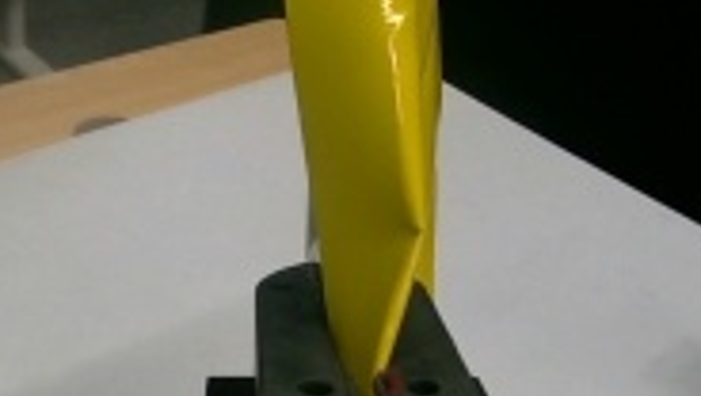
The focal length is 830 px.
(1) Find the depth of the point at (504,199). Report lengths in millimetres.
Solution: 520 mm.
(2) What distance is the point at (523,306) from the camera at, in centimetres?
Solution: 44.0 cm.
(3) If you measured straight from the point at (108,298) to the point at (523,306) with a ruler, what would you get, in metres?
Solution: 0.213 m.
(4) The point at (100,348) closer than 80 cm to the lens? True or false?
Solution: True.
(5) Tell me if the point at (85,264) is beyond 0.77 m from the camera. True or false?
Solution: False.
